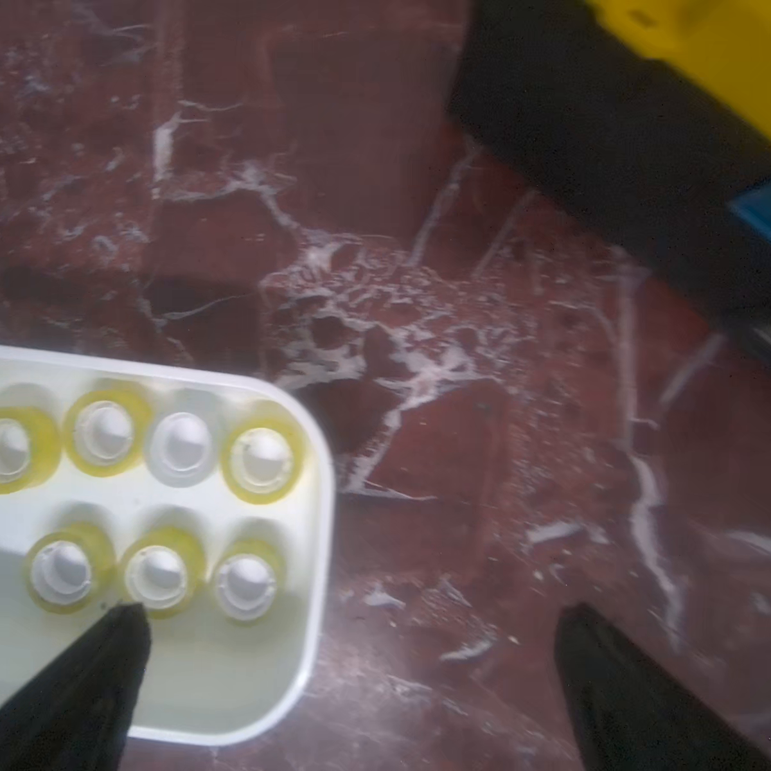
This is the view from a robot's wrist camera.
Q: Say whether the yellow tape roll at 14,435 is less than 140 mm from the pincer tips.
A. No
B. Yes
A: A
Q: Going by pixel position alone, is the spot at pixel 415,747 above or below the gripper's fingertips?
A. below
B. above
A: A
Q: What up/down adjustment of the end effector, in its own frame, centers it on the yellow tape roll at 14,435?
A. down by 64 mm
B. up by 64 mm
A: A
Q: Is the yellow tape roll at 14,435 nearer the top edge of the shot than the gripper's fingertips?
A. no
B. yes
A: B
